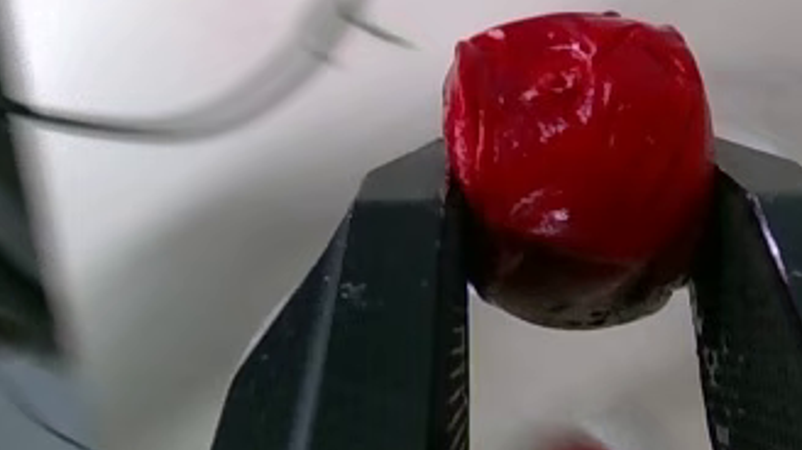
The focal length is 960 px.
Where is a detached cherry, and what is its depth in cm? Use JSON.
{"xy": [580, 118], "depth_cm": 8.0}
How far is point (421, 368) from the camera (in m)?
0.06
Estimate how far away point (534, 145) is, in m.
0.08
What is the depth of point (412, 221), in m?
0.07
